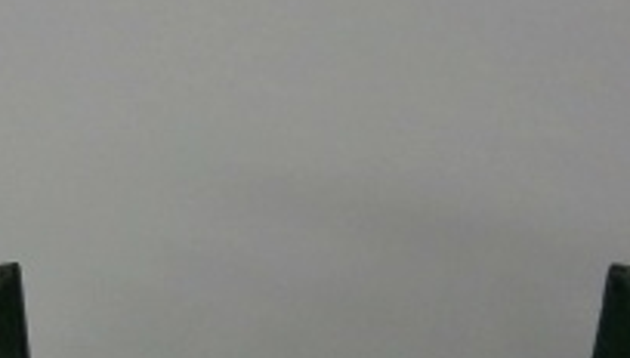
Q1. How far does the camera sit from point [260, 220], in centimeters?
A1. Approximately 15.1 centimeters

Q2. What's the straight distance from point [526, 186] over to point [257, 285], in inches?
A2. Approximately 2.6 inches

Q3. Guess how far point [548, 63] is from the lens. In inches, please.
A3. Approximately 7.7 inches

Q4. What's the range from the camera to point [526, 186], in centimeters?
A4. Approximately 16.0 centimeters

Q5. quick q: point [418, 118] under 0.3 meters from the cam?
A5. Yes

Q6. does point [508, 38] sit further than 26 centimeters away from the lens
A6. No

